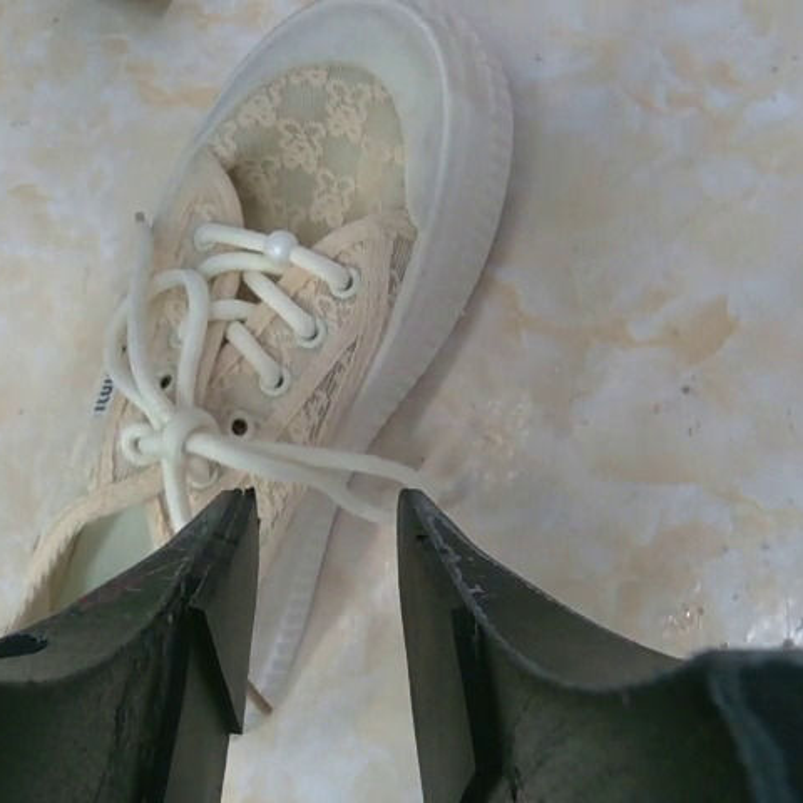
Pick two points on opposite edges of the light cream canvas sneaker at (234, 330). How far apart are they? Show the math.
Actual span ≈ 8.5 cm
Opposite edges: (127, 297), (411, 386)
Span in the image = √((411 - 127)² + (386 - 297)²) = 298 px
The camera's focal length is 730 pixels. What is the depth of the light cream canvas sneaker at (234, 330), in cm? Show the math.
Depth = focal length · actual span / span in the image = 730 · 8.5 / 298 = 20.8 cm
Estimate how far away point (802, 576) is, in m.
0.192
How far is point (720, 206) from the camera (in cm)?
20.6
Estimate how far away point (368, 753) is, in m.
0.233
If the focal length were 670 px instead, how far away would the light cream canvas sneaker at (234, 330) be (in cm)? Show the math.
Depth = focal length · actual span / span in the image = 670 · 8.5 / 298 = 19.1 cm
